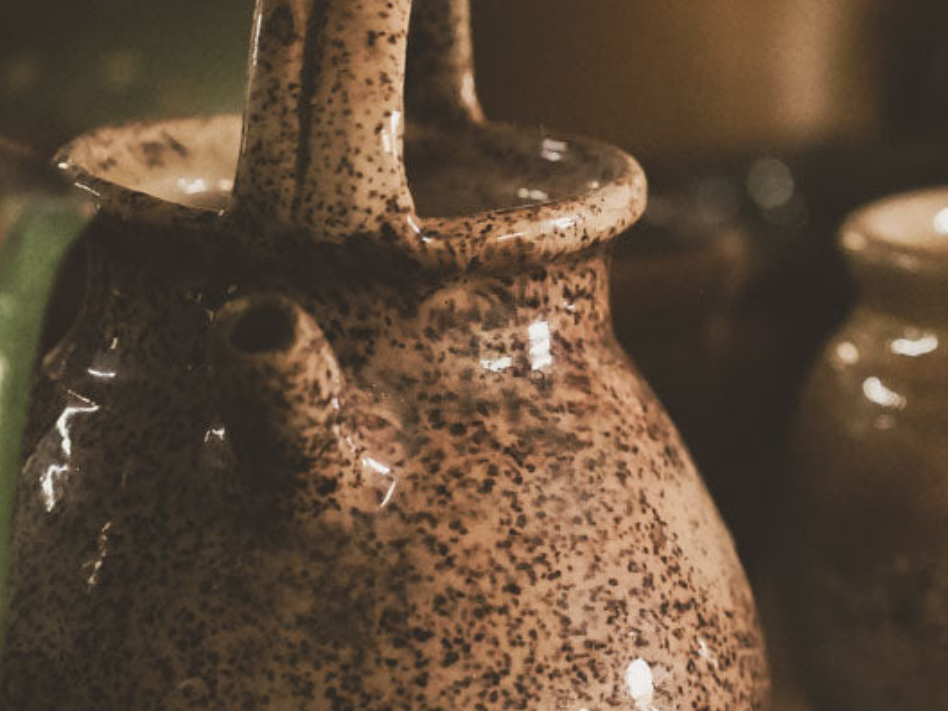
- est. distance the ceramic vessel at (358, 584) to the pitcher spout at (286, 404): 4.6 cm
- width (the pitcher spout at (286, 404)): 2.6 cm
